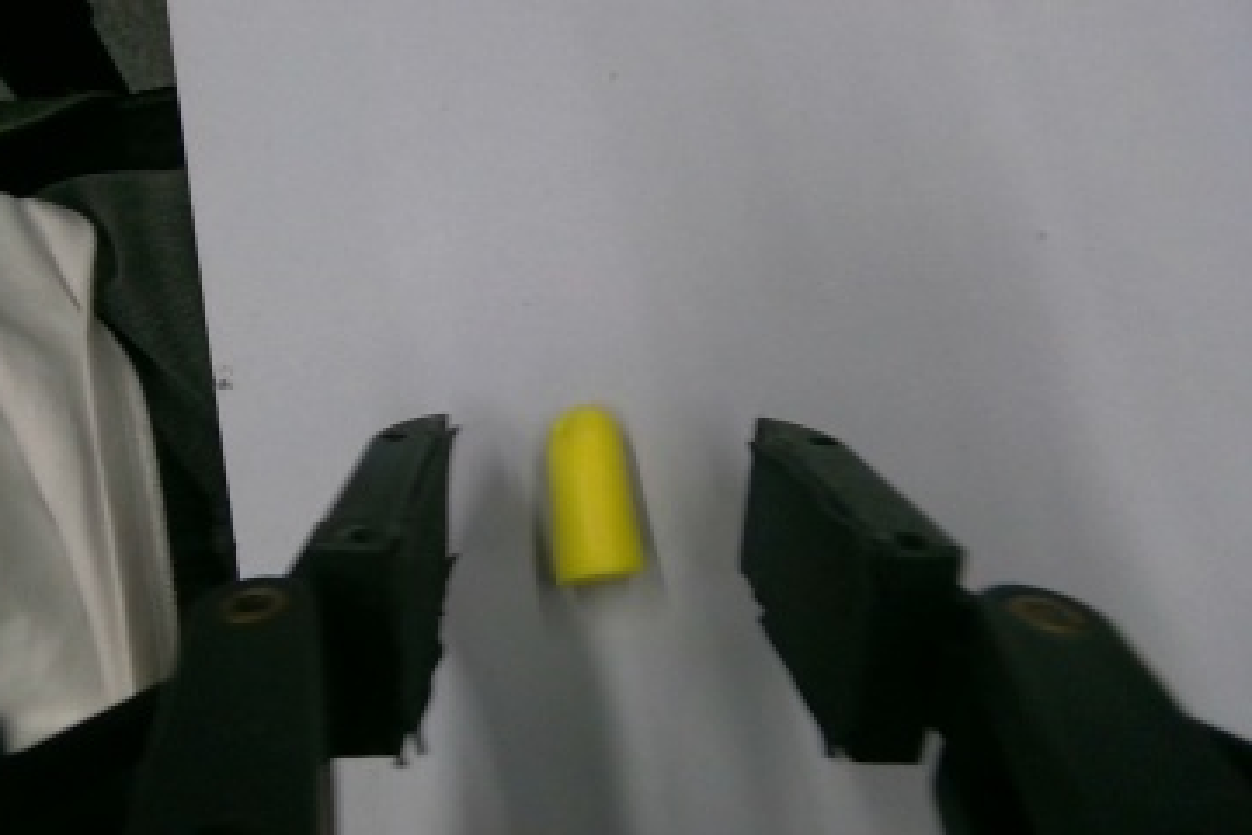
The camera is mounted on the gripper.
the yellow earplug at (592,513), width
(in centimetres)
1.1 centimetres
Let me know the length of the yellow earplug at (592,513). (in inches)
1.0 inches
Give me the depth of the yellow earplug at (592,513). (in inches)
4.0 inches
